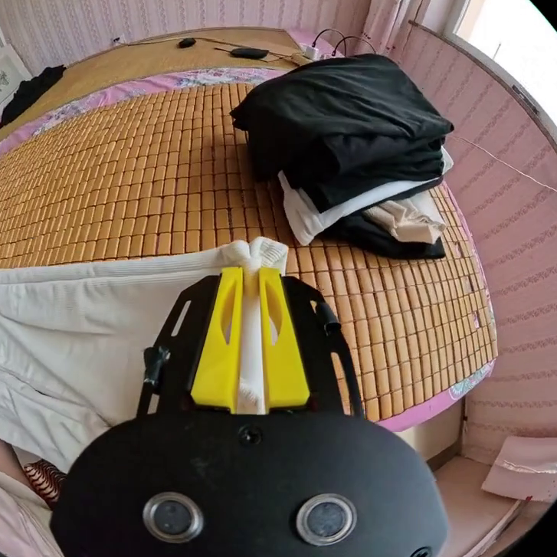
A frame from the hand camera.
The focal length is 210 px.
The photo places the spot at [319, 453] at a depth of 4.3cm.
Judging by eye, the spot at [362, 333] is 27.9cm from the camera.
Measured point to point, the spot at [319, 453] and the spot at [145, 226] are 33.7cm apart.
